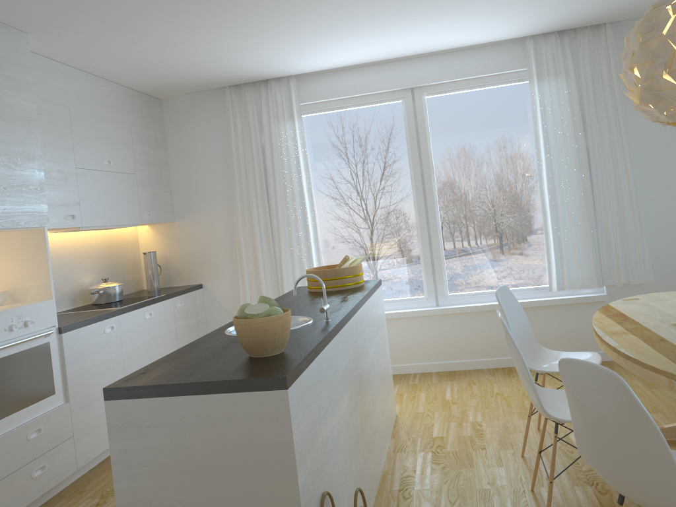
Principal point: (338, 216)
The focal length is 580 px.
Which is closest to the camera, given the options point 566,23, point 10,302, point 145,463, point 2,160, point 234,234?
point 145,463

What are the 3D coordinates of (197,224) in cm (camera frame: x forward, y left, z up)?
(543, 131, -7)

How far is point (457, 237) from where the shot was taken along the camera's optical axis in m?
5.07

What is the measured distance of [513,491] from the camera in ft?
9.19

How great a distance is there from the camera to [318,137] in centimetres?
529

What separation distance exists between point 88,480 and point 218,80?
3.18m

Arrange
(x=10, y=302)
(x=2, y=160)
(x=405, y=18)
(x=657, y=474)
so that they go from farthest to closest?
(x=405, y=18) > (x=10, y=302) > (x=2, y=160) > (x=657, y=474)

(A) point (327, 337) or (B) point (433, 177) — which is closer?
(A) point (327, 337)

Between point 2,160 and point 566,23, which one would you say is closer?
point 2,160

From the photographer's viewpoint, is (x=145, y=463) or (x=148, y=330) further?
(x=148, y=330)

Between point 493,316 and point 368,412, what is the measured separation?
227 centimetres

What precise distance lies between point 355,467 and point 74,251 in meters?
3.08

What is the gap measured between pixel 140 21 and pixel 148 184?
1.86 meters

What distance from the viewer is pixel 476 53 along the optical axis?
493 cm

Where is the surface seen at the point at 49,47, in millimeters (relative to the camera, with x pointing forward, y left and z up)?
(3751, 1850, 1083)

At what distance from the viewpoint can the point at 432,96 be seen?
5.09 m

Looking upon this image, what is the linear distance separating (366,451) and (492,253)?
8.69 ft

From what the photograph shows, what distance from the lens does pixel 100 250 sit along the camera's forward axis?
492 centimetres

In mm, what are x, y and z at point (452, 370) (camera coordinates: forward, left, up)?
(4995, -979, -1317)

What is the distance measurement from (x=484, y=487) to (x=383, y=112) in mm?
3238

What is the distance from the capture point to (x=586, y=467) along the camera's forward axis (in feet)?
9.70

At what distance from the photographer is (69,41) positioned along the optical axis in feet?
12.1

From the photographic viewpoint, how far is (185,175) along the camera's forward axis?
17.9ft
